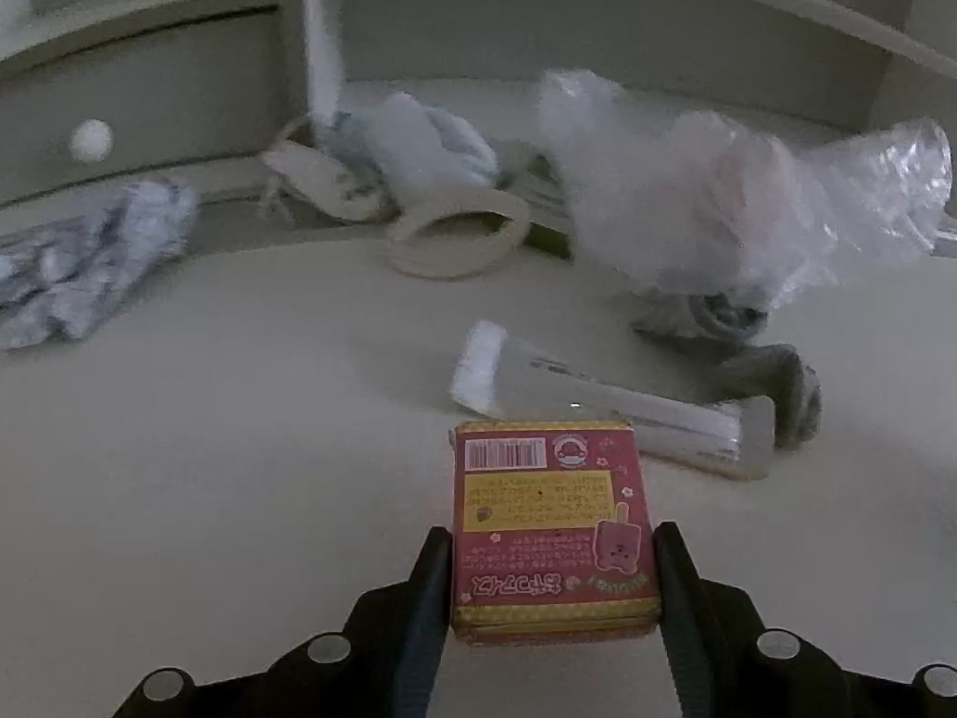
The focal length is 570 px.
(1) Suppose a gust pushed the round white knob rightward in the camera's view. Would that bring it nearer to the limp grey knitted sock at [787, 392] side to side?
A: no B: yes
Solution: B: yes
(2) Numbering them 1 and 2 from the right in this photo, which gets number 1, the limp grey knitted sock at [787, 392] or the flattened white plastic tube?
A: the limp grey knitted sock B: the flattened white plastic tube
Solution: A: the limp grey knitted sock
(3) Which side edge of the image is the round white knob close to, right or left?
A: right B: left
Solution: B: left
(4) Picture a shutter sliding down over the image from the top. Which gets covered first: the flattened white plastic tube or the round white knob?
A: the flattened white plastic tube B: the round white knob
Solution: B: the round white knob
